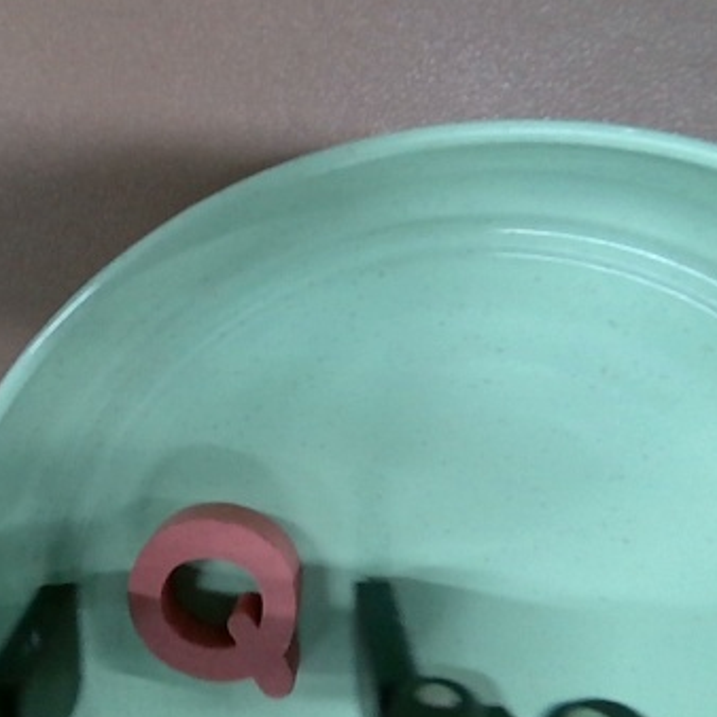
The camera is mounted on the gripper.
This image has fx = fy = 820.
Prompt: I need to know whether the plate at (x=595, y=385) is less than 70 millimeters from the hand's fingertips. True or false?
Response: False.

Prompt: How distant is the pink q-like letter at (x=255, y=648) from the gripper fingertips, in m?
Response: 0.02 meters.

